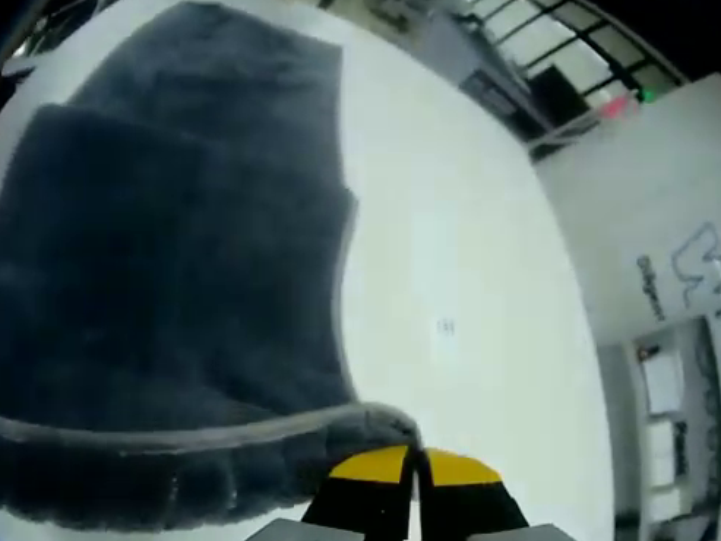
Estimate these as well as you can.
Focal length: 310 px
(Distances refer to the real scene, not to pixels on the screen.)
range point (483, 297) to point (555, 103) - 142.0 inches
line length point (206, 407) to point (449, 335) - 9.6 inches
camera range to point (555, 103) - 104.5 inches
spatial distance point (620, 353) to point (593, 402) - 70.3 inches
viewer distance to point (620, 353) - 63.3 inches
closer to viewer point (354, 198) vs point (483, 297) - point (354, 198)
